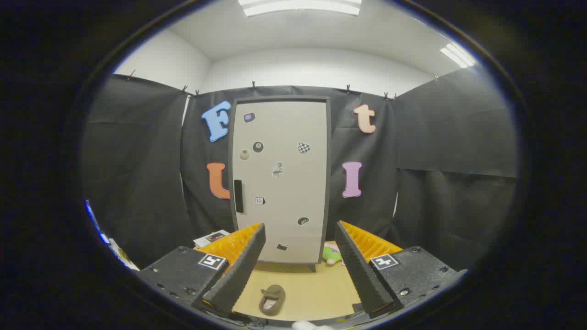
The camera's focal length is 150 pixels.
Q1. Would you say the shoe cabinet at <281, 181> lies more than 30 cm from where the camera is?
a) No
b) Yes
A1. b

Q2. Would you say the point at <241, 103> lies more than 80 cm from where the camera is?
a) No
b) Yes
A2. a

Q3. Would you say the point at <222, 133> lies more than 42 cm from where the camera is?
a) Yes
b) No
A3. a

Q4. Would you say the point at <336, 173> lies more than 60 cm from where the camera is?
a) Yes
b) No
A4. a

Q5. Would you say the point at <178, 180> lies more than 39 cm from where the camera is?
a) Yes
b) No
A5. a

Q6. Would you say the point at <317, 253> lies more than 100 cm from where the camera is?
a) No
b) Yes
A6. a

